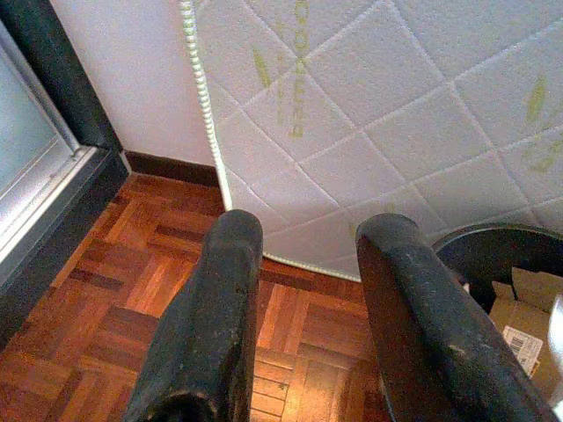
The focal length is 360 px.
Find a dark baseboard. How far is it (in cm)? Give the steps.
Position in the image: (49, 243)
Opposite edges: (30, 231), (68, 258)
Apparent size = √((68 − 30)² + (258 − 231)²) = 47 px
Real size ≈ 9.3 cm
Distance from the camera = focal length × real size / apparent size = 360 × 9.3 / 47 = 71.2 cm
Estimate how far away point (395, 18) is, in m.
0.327
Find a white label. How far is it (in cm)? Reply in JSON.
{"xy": [524, 345], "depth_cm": 47.3}
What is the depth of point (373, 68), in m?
0.368
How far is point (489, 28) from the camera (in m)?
0.313
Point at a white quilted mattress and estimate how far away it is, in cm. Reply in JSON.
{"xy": [354, 110], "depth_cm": 41.2}
